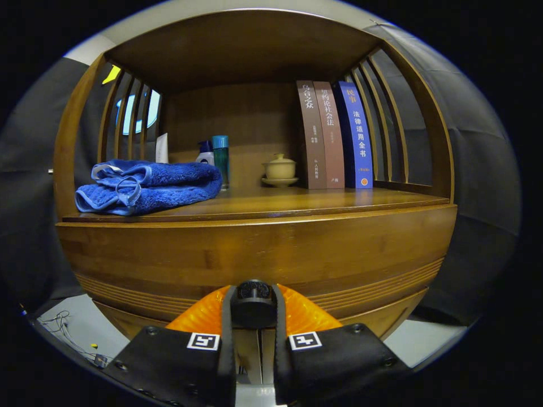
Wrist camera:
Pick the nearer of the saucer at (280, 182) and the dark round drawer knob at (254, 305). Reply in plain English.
The dark round drawer knob is in front.

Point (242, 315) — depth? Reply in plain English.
I'd say 0.098 m.

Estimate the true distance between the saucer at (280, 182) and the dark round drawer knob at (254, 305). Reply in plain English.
Close to 0.326 m.

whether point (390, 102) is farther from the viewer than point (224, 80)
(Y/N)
N

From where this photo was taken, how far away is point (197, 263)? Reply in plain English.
About 0.133 m from the camera.

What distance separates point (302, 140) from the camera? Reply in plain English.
0.359 m from the camera.

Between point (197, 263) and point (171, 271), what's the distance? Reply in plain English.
~0.027 m

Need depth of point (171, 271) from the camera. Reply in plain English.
Estimated at 0.130 m.

